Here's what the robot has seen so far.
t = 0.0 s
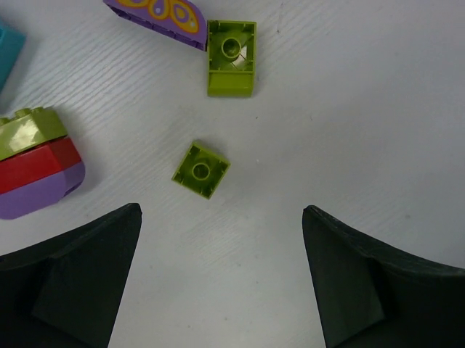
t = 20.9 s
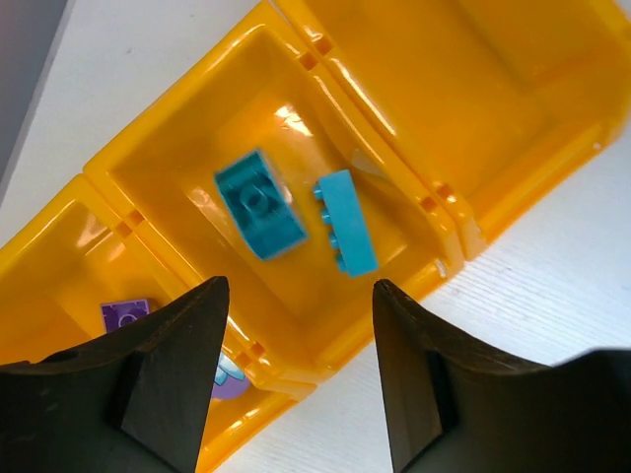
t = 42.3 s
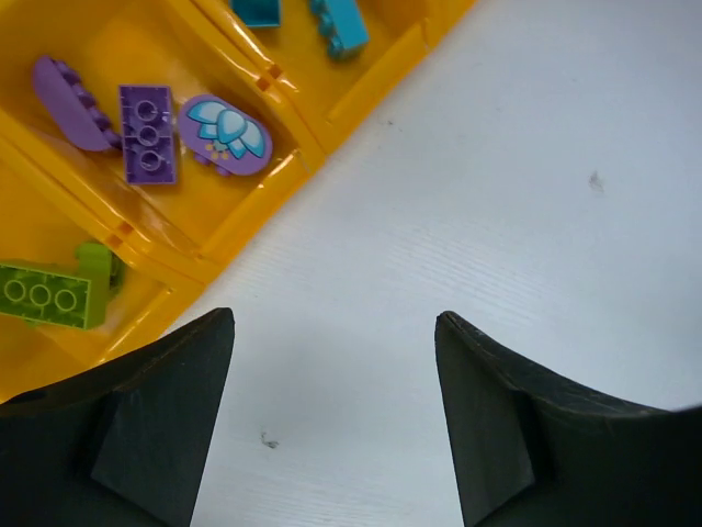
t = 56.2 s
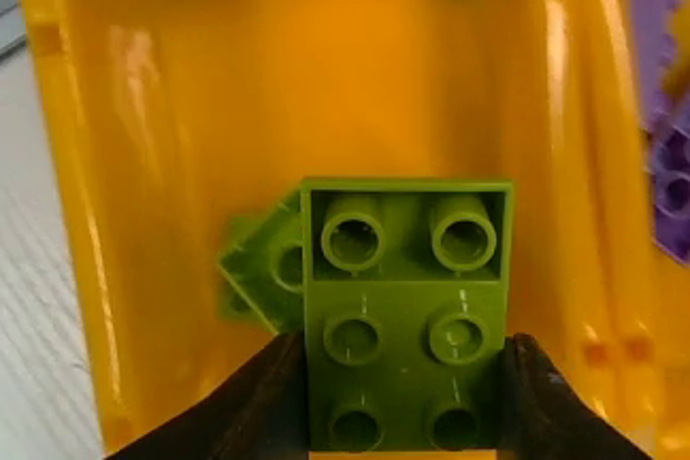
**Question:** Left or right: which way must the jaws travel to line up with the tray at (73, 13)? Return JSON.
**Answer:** {"value": "left"}

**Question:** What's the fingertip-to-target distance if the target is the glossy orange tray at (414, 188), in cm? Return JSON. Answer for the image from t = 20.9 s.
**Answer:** {"value_cm": 7.9}

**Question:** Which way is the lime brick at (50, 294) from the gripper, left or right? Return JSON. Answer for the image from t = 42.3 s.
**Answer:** {"value": "left"}

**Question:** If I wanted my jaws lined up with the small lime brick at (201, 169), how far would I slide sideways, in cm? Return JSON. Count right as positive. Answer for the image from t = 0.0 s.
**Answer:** {"right_cm": -1.6}

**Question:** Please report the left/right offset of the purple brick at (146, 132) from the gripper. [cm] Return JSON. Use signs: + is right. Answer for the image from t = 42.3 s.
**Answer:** {"right_cm": -12.8}

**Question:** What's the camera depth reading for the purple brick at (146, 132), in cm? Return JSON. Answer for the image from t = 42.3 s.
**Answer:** {"value_cm": 28.1}

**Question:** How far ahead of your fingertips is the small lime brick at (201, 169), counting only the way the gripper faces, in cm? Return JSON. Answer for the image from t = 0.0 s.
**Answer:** {"value_cm": 6.3}

